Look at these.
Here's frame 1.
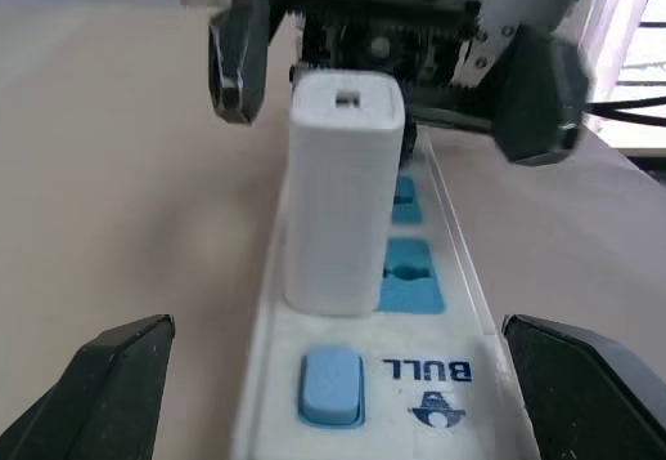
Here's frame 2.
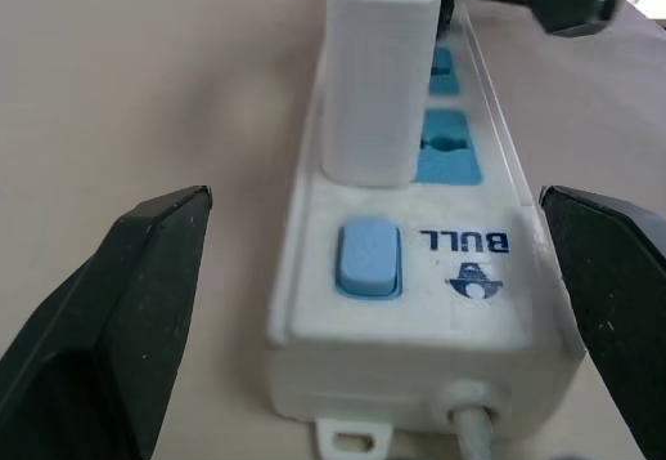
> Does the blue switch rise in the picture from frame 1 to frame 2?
Yes.
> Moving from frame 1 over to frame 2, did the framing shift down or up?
Down.
